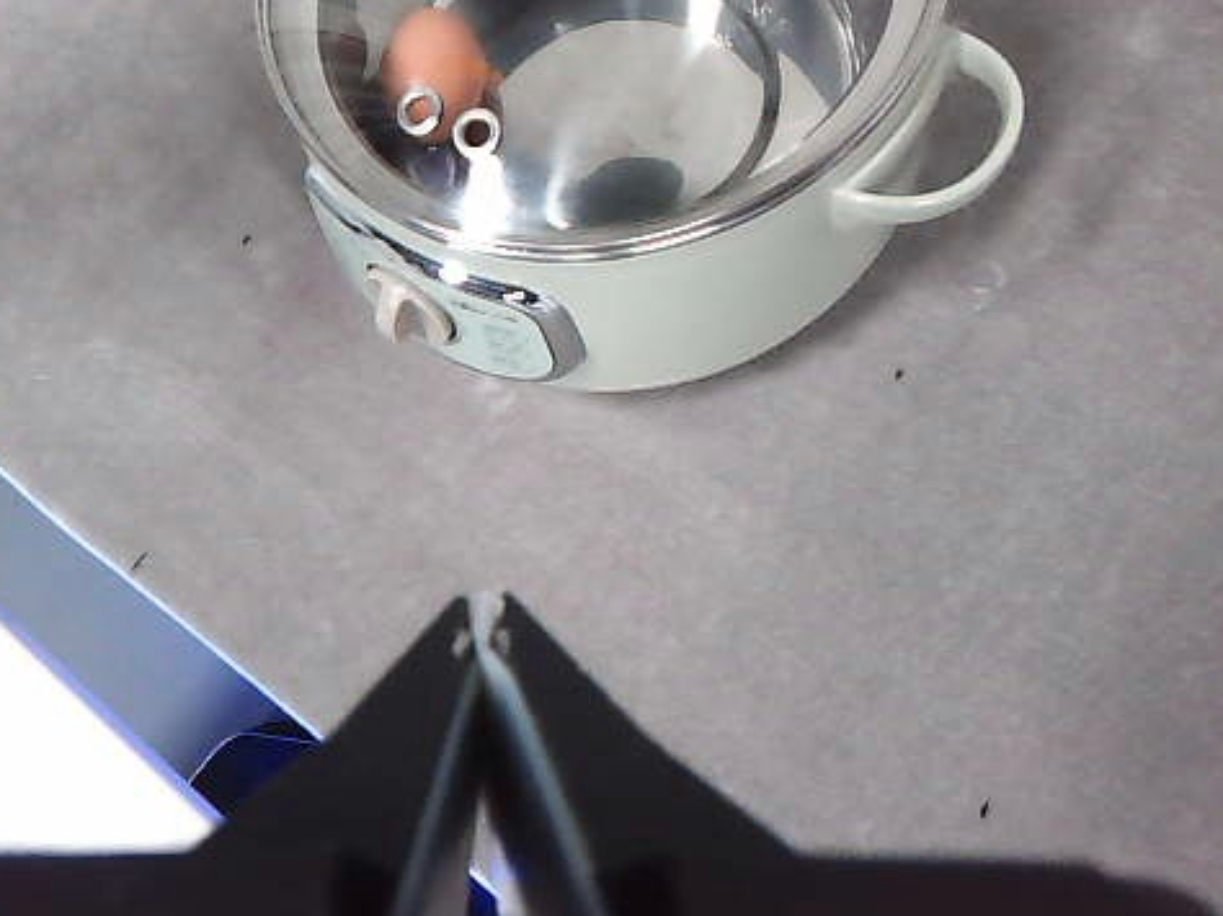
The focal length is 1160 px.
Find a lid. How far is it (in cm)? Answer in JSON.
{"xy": [576, 19], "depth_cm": 52.8}
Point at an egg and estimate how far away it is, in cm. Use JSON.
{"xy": [432, 58], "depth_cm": 41.8}
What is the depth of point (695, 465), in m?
0.475
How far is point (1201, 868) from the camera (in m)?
0.393
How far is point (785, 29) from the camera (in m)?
0.487
